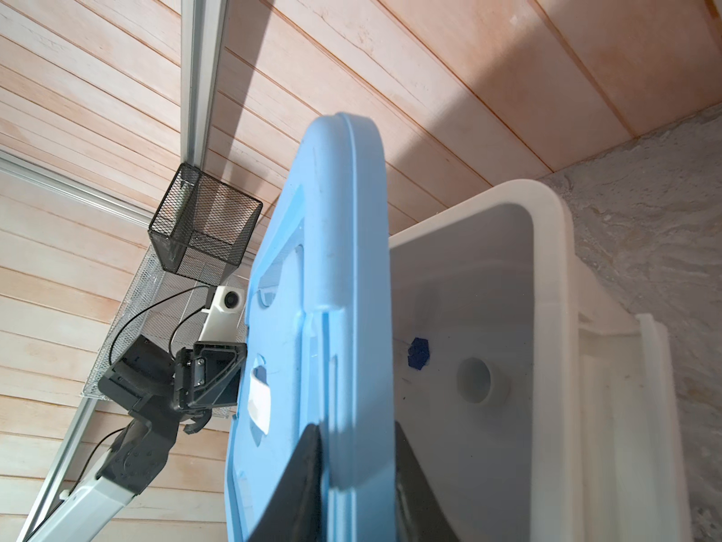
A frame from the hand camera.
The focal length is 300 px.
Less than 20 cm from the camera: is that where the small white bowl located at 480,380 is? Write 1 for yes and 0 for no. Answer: 0
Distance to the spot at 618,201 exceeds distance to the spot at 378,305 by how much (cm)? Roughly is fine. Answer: 20 cm.
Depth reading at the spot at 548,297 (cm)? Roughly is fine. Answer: 13 cm.
